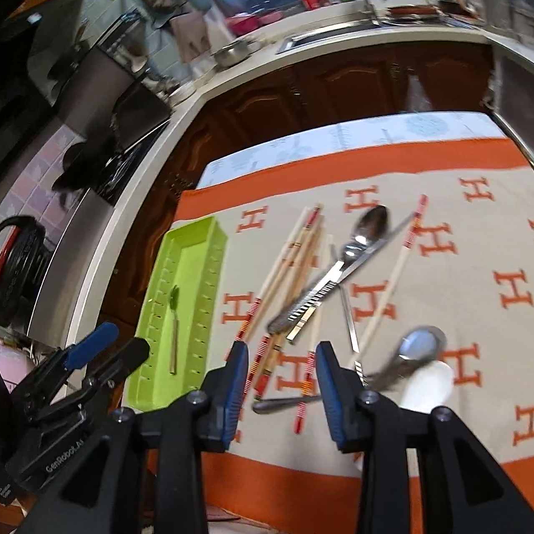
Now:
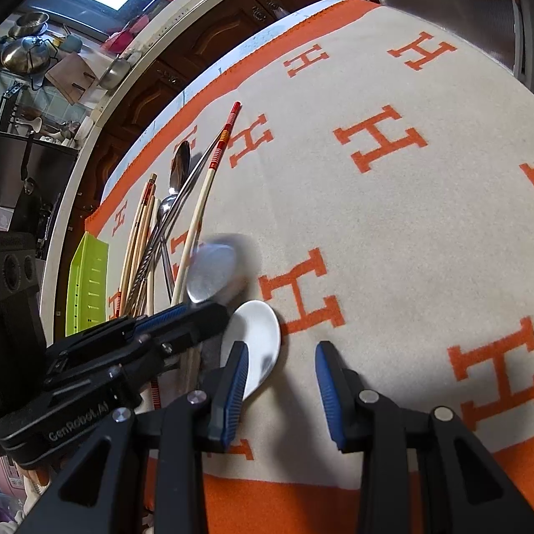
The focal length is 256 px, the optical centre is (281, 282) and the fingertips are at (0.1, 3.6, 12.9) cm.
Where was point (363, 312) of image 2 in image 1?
[490, 383]
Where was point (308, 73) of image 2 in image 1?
[480, 207]
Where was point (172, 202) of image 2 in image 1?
[361, 253]
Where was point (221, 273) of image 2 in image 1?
[428, 348]
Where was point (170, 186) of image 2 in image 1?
[356, 234]
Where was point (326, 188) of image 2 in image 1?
[485, 308]
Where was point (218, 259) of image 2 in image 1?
[427, 340]
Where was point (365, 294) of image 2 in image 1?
[493, 374]
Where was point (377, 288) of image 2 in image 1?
[500, 374]
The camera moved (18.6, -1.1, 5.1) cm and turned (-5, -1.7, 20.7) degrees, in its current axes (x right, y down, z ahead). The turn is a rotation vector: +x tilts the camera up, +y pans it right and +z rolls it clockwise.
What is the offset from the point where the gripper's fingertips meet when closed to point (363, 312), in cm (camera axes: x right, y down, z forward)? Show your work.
In image 1: (490, 383)
Lens distortion: too large to triangulate
Depth ≈ 12.0 cm
Right of the camera ≈ 4.0 cm
Down from the camera ≈ 1.5 cm
Offset = (right, down, depth) - fingertips = (4.0, 1.5, 12.0) - (0.1, 3.6, 12.9) = (3.9, -2.1, -0.9) cm
Would closing now pinch that exact spot? no
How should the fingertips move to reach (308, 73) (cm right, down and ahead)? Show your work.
In image 1: (480, 207)
Lens distortion: too large to triangulate
Depth ≈ 17.9 cm
Right of the camera ≈ 2.6 cm
Down from the camera ≈ -19.6 cm
Offset = (right, down, depth) - fingertips = (2.6, -19.6, 17.9) - (0.1, 3.6, 12.9) = (2.5, -23.2, 5.0) cm
Would closing now pinch that exact spot? no
